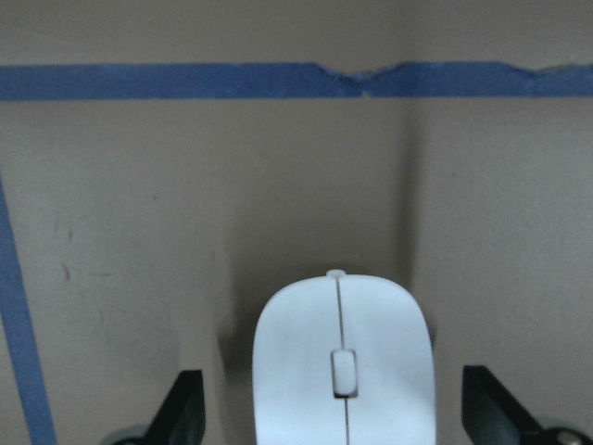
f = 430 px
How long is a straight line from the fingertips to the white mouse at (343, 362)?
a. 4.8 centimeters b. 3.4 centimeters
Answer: b. 3.4 centimeters
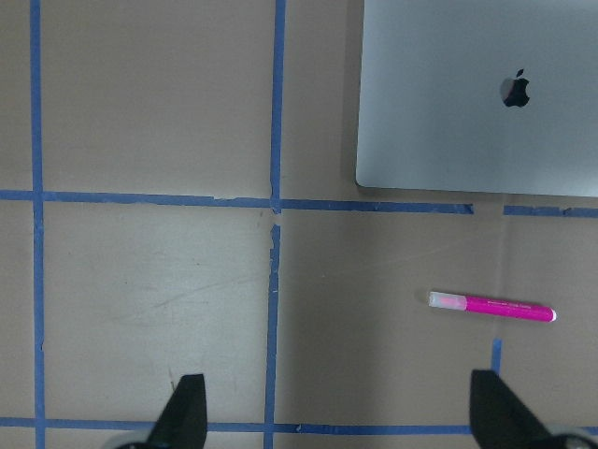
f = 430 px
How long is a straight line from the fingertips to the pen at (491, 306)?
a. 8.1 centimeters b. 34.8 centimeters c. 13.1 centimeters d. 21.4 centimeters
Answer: b. 34.8 centimeters
